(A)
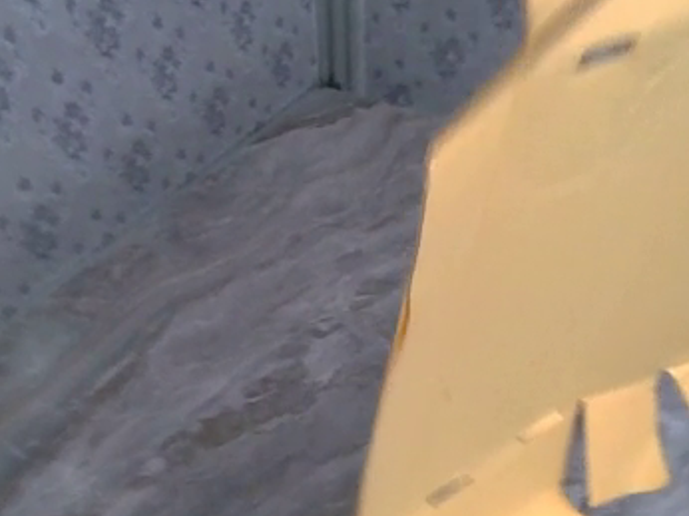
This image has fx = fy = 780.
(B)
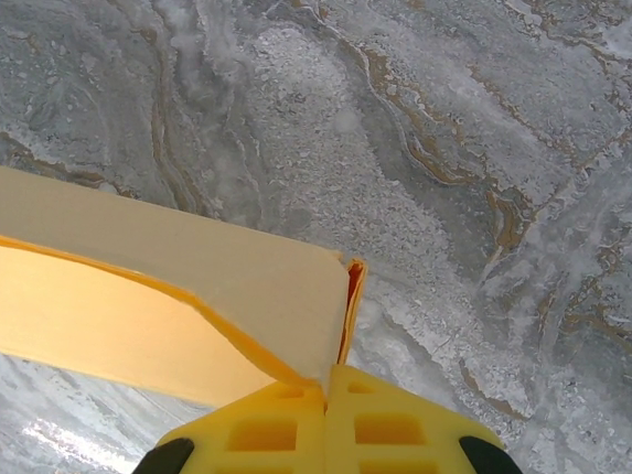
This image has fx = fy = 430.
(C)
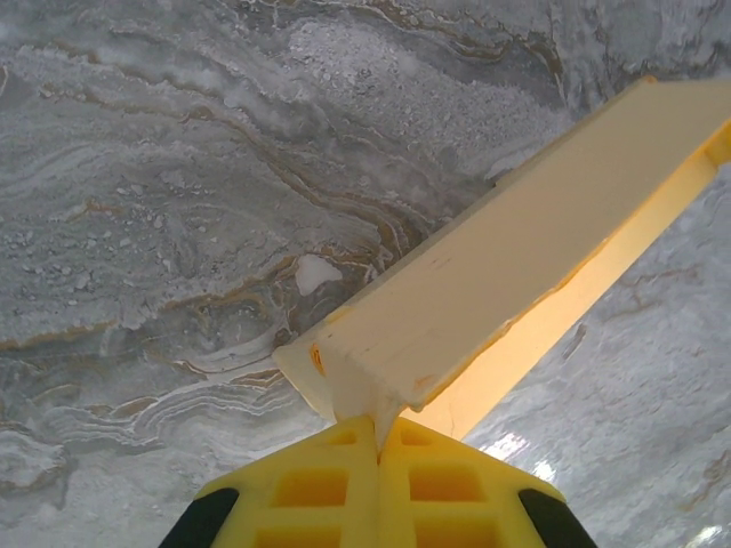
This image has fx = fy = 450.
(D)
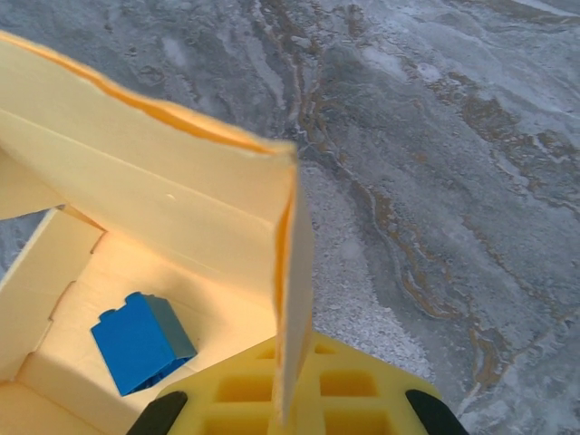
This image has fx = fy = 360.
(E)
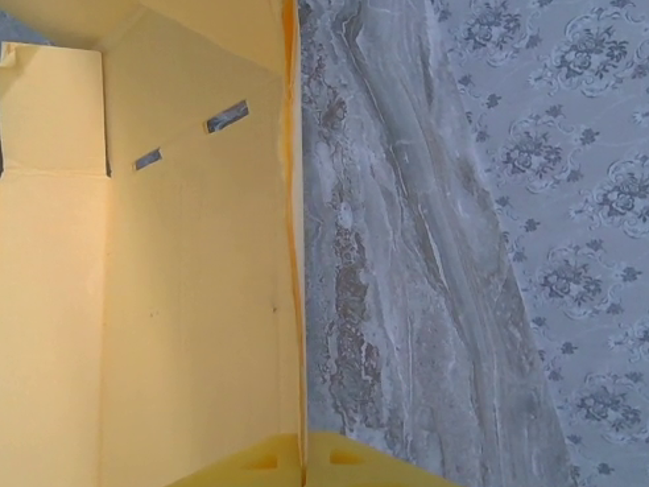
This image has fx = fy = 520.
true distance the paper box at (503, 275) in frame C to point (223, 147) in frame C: 161 mm
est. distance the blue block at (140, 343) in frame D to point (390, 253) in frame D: 144 mm
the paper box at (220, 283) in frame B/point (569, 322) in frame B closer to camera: The paper box at (220, 283) in frame B
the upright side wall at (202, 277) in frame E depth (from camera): 160 mm
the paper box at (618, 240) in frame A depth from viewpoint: 223 mm
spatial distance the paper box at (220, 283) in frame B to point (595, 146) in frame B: 207 mm
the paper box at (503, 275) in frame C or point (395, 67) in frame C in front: The paper box at (503, 275) in frame C
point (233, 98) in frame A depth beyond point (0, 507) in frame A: 339 mm
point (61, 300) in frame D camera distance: 208 mm
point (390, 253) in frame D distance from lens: 210 mm
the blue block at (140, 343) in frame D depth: 175 mm
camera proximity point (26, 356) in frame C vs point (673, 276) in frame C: Point (26, 356) in frame C
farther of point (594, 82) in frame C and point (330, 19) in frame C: Point (594, 82) in frame C
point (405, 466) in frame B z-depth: 59 mm
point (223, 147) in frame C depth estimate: 208 mm
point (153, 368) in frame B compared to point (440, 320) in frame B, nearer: Point (153, 368) in frame B
